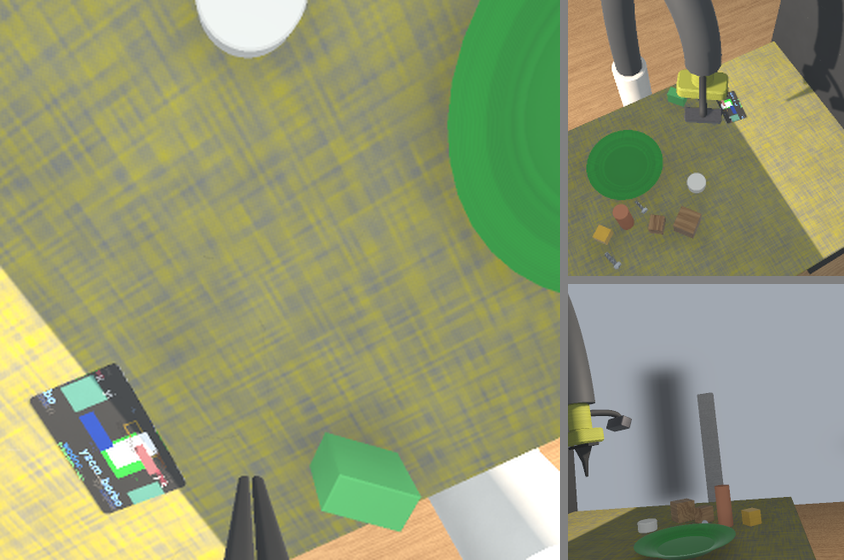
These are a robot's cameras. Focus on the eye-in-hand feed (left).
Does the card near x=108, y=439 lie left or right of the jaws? Left
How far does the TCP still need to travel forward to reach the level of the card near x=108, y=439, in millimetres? 130 millimetres
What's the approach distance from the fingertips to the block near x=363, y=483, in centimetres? 10 centimetres
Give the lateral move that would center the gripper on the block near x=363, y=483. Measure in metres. 0.06 metres right
